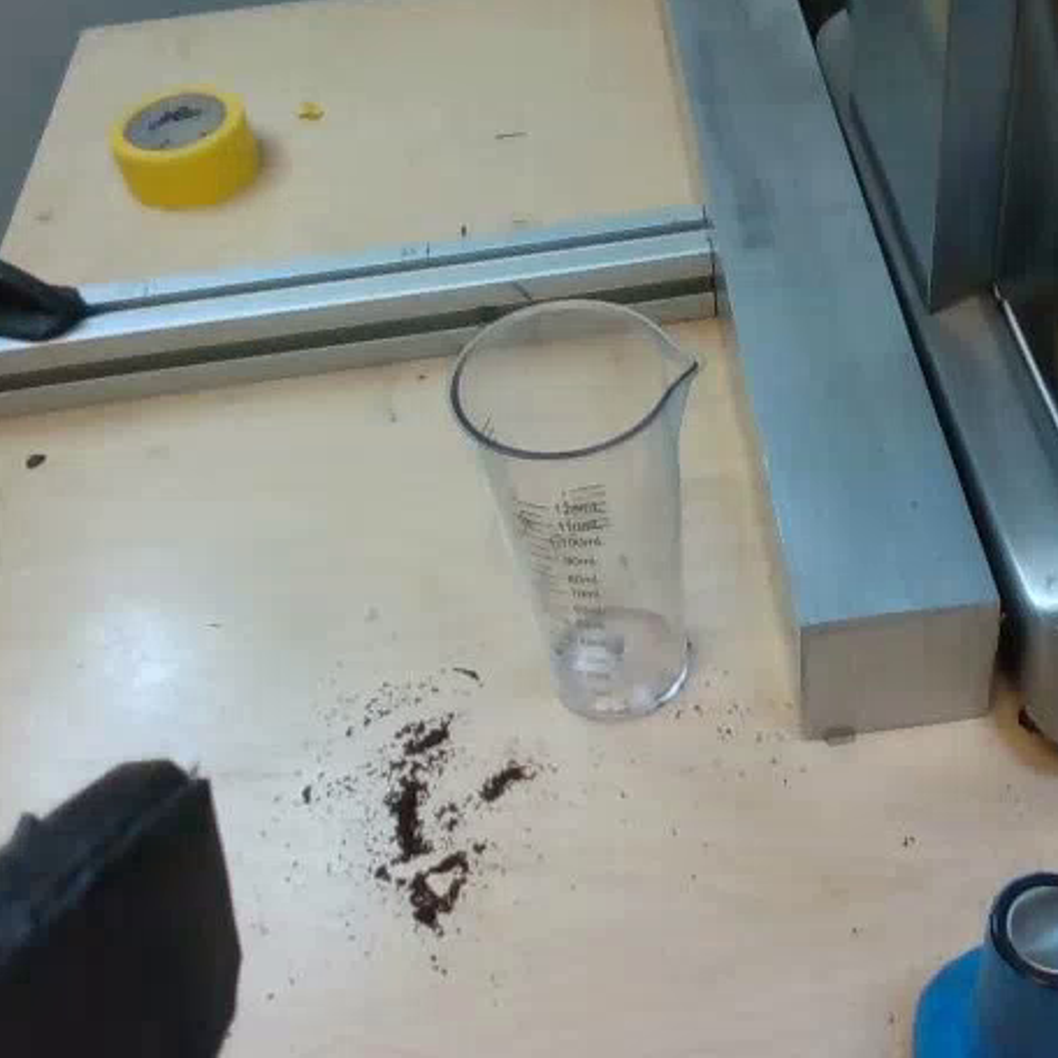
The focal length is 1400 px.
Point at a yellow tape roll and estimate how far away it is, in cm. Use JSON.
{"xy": [184, 151], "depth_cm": 57.0}
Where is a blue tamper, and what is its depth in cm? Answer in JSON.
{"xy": [1028, 994], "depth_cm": 26.5}
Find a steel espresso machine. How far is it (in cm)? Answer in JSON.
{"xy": [1045, 100], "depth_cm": 37.6}
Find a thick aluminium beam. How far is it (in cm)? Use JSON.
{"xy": [889, 592], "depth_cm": 35.4}
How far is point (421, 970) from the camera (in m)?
0.348
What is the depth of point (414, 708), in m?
0.403
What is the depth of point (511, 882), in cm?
36.3
